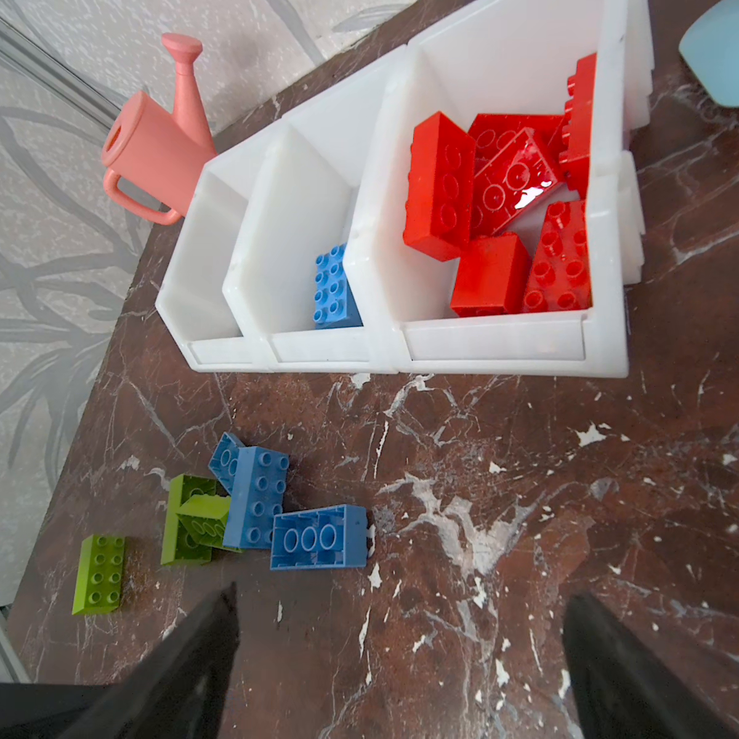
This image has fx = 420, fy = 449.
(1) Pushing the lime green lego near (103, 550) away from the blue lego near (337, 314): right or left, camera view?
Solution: left
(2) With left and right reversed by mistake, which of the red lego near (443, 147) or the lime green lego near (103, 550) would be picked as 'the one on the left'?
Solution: the red lego
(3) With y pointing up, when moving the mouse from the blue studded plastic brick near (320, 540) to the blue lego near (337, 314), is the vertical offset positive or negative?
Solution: positive
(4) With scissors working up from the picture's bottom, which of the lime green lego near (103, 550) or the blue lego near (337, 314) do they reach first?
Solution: the lime green lego
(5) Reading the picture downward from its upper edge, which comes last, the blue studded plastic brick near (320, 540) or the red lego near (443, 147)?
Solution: the blue studded plastic brick
